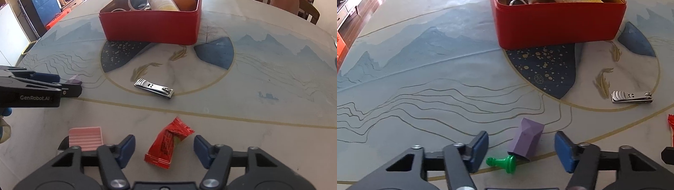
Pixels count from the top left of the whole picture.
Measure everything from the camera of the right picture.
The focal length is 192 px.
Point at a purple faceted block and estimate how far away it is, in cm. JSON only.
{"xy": [527, 139], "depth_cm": 15.7}
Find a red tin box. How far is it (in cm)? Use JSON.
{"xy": [559, 21], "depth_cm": 21.9}
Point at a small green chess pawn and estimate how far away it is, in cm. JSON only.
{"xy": [504, 163], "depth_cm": 14.9}
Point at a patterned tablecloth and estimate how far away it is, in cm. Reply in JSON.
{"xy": [421, 72], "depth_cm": 22.0}
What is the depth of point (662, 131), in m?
0.174
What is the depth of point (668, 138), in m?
0.168
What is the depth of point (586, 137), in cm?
17.4
